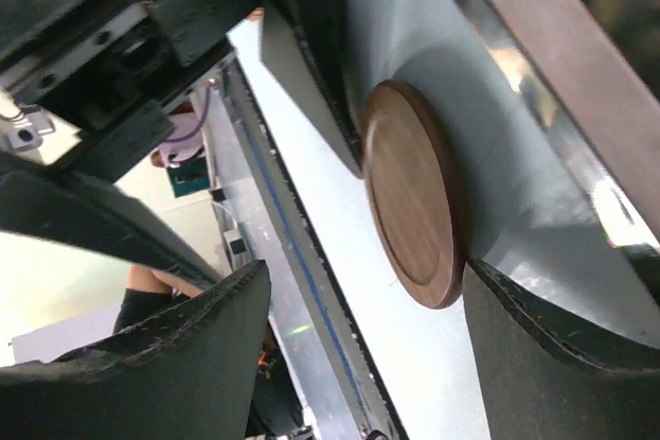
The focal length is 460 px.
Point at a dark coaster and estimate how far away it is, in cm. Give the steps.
Location: (412, 204)
Endpoints: (386, 80), (445, 306)
Span in the image = √((445 − 386)² + (306 − 80)²) = 234 px
True span ≈ 8.8 cm
Distance from the camera = focal length × true span / span in the image = 460 × 8.8 / 234 = 17.3 cm
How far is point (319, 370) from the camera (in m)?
0.534
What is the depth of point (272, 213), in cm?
48.7
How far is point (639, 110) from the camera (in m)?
0.090
